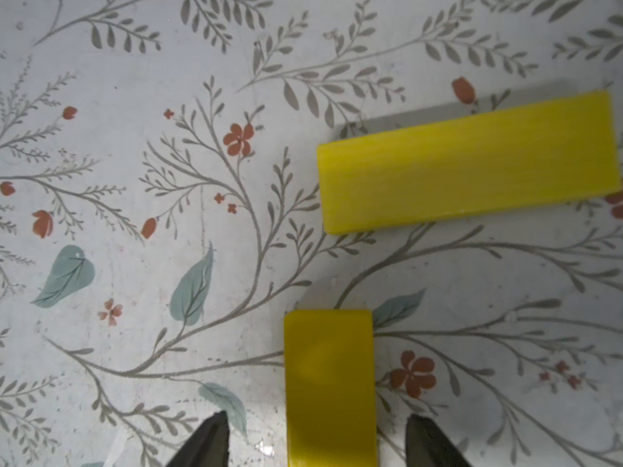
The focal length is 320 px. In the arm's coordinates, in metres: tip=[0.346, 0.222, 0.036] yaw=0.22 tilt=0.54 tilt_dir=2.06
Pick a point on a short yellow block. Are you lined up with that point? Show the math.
Short yellow block: pixel (331, 406)
Going straight down, the gripper lands at: (327, 420)
Error right in the image ~ 0.001 m
Error up in the image ~ 0.004 m
Image right, in the arm's axes = (cos(yaw), sin(yaw)) = (cos(0.22), sin(0.22)) = (0.976, 0.218)
Image up, in the arm's axes = (-sin(yaw), cos(yaw)) = (-0.218, 0.976)
Move = error right * image right + error up * image up = 0.001 * (0.976, 0.218) + 0.004 * (-0.218, 0.976) = (0.000, 0.004) m
Target = tip + move = (0.346, 0.222) + (0.000, 0.004) = (0.346, 0.226) m
Length of the move = sqrt(0.000**2 + 0.004**2) = 0.004 m
Lined up (within 0.02 m)? 0.004 < 0.02, so yes
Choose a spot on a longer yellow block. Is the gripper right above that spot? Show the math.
Longer yellow block: pixel (468, 164)
Going straight down, the gripper lands at: (327, 420)
Error right in the image ~ 0.045 m
Error up in the image ~ 0.076 m
Image right, in the arm's axes = (cos(yaw), sin(yaw)) = (cos(0.22), sin(0.22)) = (0.976, 0.218)
Image up, in the arm's axes = (-sin(yaw), cos(yaw)) = (-0.218, 0.976)
Move = error right * image right + error up * image up = 0.045 * (0.976, 0.218) + 0.076 * (-0.218, 0.976) = (0.027, 0.084) m
Target = tip + move = (0.346, 0.222) + (0.027, 0.084) = (0.373, 0.306) m
Length of the move = sqrt(0.027**2 + 0.084**2) = 0.088 m
Lined up (within 0.02 m)? 0.088 >= 0.02, so no
